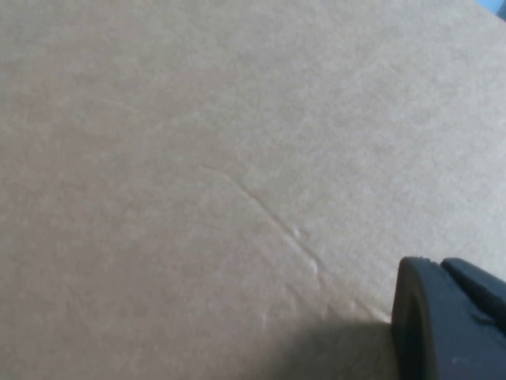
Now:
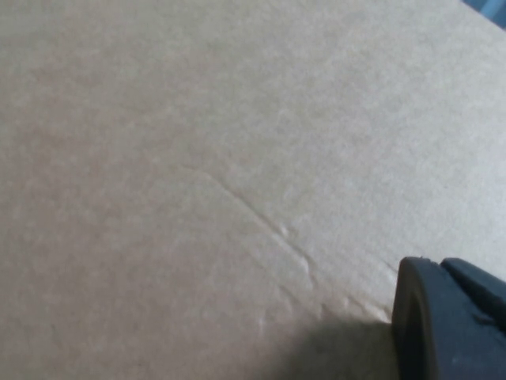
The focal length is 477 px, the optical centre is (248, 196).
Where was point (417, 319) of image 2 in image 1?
on the gripper
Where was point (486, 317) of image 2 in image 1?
on the gripper
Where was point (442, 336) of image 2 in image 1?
on the gripper
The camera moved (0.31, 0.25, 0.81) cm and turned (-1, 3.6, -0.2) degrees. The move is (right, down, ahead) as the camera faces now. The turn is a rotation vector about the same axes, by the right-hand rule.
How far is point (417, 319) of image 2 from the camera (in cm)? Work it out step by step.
In image 1: it moves with the camera, so can't triangulate
Estimated depth: about 9.6 cm
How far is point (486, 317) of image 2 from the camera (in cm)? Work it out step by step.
In image 1: it moves with the camera, so can't triangulate
Estimated depth: about 8.8 cm
